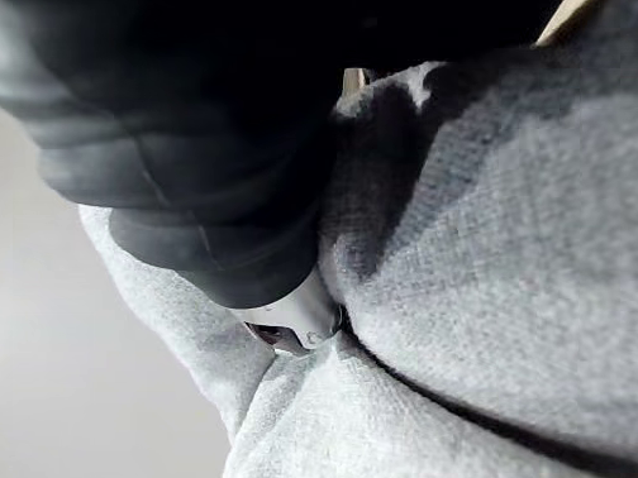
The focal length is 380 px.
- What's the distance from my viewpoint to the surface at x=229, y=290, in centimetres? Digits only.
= 7.4
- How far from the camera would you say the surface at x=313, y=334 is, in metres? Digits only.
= 0.094
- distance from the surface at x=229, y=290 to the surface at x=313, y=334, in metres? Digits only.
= 0.029
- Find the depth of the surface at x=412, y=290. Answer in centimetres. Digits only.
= 6.3
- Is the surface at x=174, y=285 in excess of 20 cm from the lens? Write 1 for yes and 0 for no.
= 0
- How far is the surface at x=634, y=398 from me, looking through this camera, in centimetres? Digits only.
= 4.2
